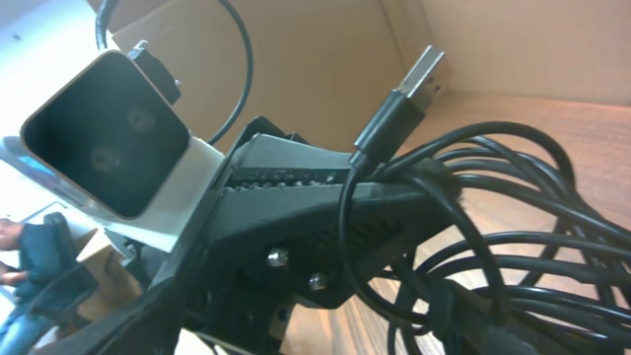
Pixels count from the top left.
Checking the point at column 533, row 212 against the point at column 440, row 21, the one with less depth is the point at column 533, row 212.
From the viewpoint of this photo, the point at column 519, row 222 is 18.7 inches away.
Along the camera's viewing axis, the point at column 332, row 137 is 39.3 inches out.
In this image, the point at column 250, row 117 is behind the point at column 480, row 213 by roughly 16.6 inches.
